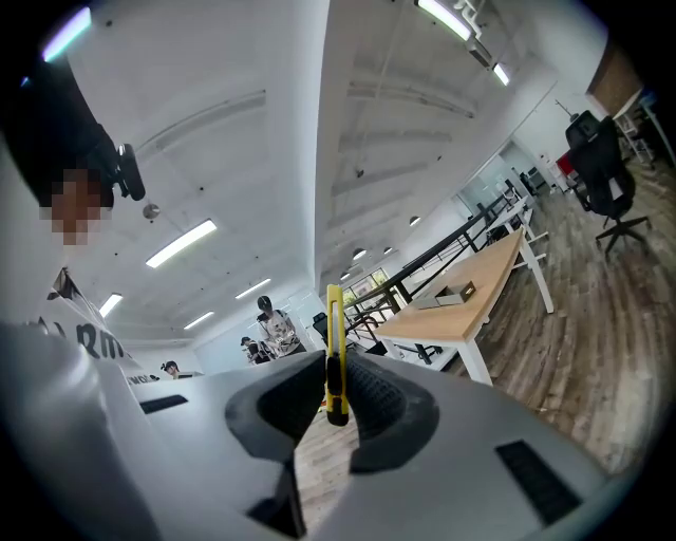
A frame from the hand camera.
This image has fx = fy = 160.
Q1. What is the depth value of point (227, 222) in metres? A rough figure will do.
A1. 2.9 m.

Q2. Hey, which is nearer the camera, point (372, 276) or point (271, 237)?
A2. Point (271, 237).

Q3. Please compare point (275, 294) and point (224, 184) and say which is nearer to the camera.
A3. Point (224, 184).

Q4. Which is at less depth: point (230, 314) or point (383, 165)?
A4. Point (383, 165).

Q5. Distance of point (224, 184) relative to point (227, 222) in metres? A rough figure will do.
A5. 1.0 m.

